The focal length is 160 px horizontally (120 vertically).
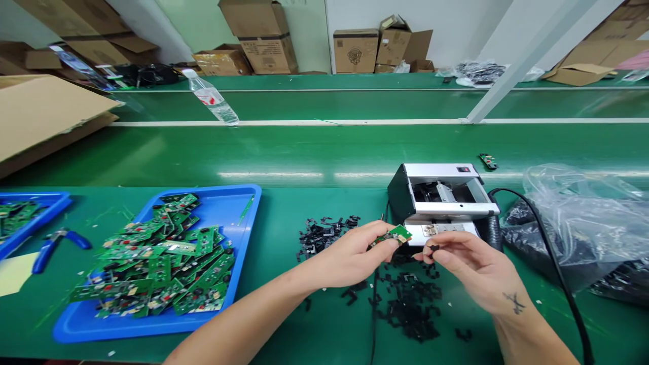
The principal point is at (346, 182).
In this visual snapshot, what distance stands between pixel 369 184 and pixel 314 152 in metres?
0.246

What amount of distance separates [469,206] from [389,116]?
1242 millimetres

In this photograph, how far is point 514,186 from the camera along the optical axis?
1.426 ft

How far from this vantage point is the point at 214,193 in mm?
420

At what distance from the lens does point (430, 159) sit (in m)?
0.517

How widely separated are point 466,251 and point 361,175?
32.4 cm

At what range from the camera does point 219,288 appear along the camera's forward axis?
0.944ft

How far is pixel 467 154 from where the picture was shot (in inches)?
20.98

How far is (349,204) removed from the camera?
403 millimetres

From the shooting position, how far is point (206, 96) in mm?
545

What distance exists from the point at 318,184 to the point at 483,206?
14.08 inches

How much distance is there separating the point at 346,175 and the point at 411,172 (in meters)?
0.222

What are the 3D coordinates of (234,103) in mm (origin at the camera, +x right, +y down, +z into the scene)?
(-931, -872, 1319)

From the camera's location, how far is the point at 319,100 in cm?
120.0

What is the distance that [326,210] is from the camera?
395 millimetres

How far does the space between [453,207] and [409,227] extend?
0.289 ft

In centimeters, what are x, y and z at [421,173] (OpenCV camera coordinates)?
(13.3, -2.1, 28.0)

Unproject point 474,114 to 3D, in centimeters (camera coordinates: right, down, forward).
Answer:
(50.1, -35.1, 62.0)

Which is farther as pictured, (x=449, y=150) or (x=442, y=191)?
(x=449, y=150)
